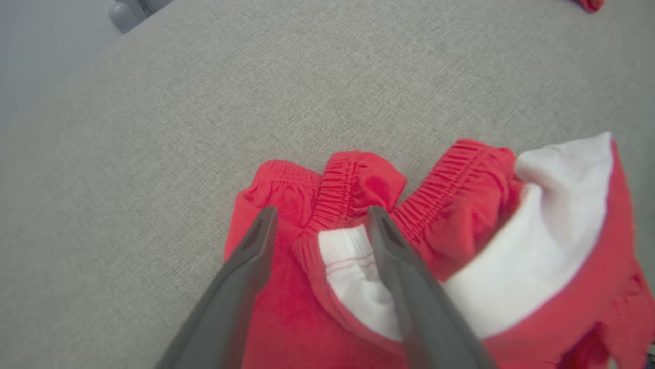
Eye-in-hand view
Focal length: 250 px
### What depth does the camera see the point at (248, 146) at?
0.161 m

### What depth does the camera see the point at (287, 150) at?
0.162 m

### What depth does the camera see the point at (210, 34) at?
0.191 m

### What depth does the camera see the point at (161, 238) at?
0.140 m

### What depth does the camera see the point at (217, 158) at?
0.157 m

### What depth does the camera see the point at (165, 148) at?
0.157 m

